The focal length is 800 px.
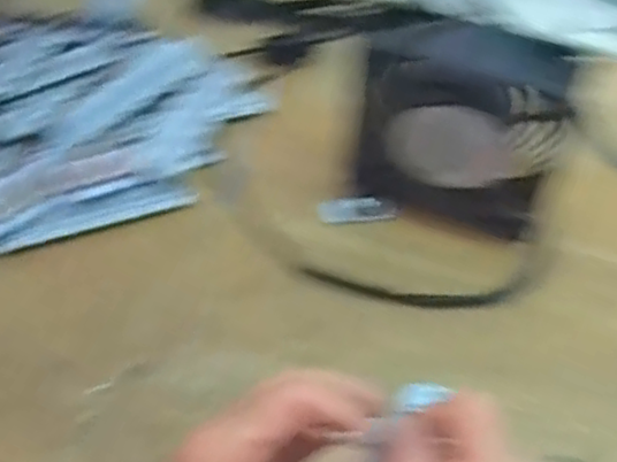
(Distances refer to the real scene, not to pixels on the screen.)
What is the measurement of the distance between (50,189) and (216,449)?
21.1 cm

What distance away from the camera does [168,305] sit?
439 millimetres

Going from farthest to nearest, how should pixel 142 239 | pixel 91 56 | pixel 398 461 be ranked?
pixel 91 56 > pixel 142 239 > pixel 398 461

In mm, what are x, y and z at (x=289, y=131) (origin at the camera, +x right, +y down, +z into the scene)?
(-12, -62, 500)

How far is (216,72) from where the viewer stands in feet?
1.741

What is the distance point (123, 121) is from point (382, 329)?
0.203m

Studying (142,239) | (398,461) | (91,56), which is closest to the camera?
(398,461)

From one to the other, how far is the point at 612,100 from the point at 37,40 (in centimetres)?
38.0

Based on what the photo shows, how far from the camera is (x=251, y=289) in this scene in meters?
0.451

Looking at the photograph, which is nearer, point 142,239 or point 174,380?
point 174,380

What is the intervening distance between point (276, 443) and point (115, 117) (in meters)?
0.252

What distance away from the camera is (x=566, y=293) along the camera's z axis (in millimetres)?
437

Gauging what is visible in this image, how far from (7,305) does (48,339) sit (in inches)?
1.22

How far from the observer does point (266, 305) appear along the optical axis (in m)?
0.448

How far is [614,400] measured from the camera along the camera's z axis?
409 mm

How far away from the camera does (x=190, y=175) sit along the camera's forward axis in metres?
0.482

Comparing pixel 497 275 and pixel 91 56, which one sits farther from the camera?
pixel 91 56

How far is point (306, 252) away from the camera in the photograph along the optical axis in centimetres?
46.4

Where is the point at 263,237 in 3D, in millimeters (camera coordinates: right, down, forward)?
(-26, 4, 465)

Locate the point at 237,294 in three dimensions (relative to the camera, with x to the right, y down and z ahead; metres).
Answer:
(-0.039, 0.035, 0.448)

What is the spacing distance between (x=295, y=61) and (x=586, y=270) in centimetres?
24.0

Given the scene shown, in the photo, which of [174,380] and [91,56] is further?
[91,56]

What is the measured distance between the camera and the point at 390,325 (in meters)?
0.446
